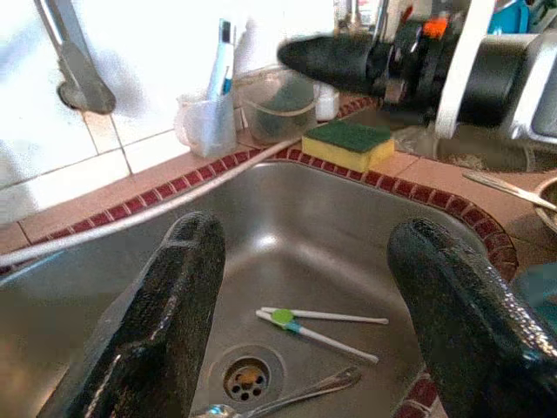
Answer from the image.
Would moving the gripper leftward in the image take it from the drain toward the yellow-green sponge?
no
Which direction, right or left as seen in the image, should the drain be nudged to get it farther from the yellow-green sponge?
left
